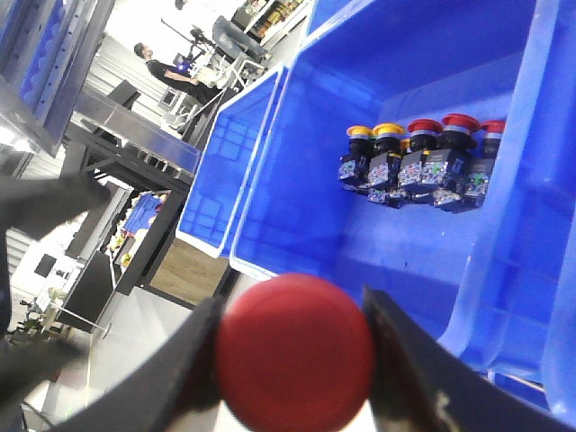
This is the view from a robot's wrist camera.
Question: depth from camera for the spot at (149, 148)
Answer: 1053 mm

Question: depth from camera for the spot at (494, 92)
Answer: 486 mm

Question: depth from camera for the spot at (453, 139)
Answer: 445 mm

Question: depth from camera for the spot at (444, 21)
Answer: 457 mm

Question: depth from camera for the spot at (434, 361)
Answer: 79 mm

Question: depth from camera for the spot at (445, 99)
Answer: 556 mm

